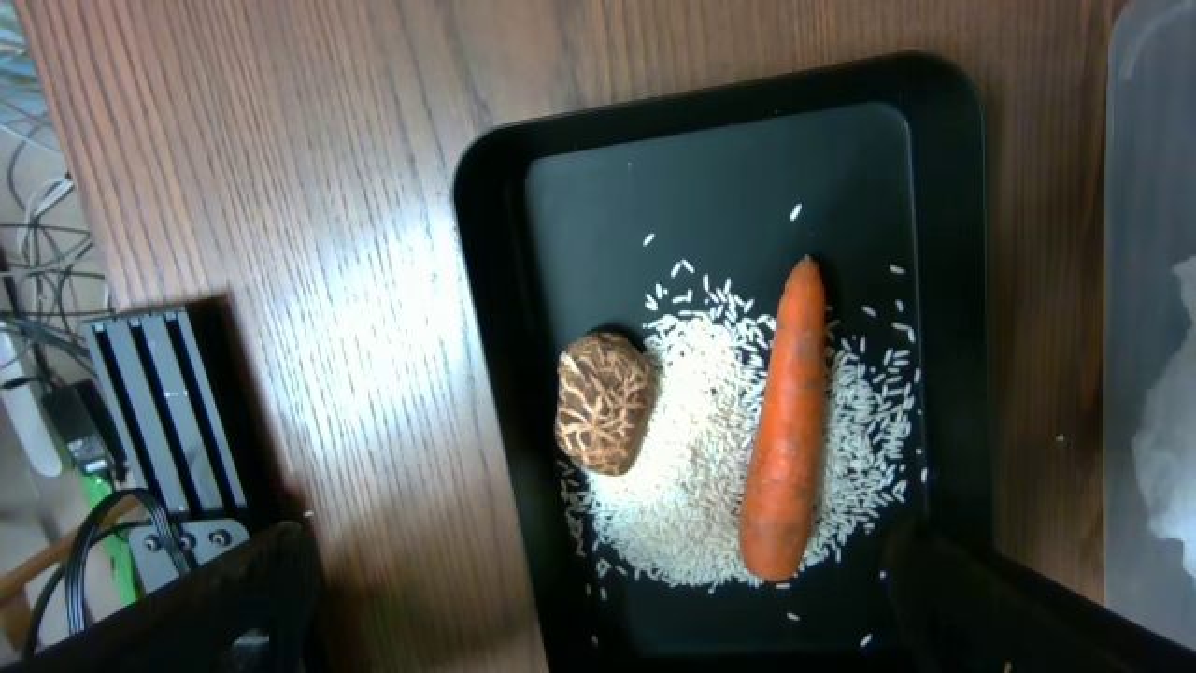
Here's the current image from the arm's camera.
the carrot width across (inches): 0.9
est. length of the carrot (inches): 5.2
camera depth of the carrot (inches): 9.9
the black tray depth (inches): 9.4
